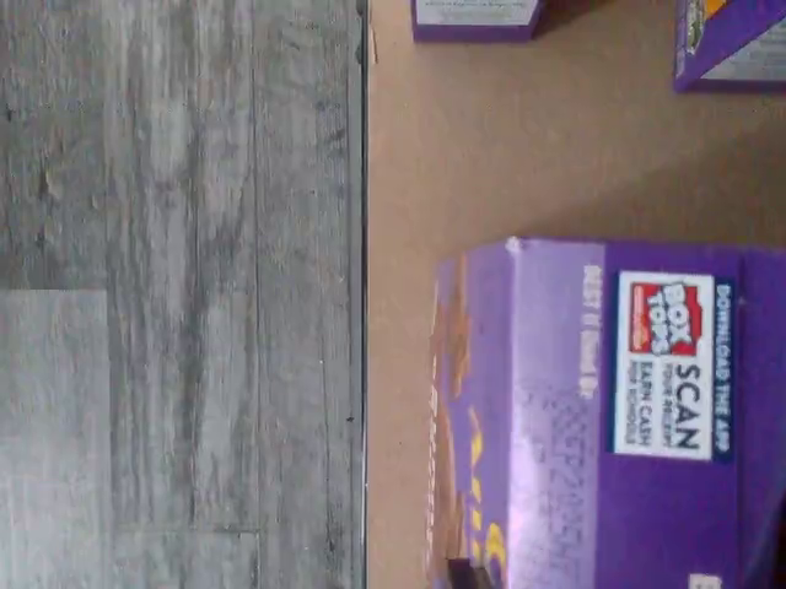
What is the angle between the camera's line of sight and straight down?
Roughly 4 deg
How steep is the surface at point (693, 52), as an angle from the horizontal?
Roughly 90 deg
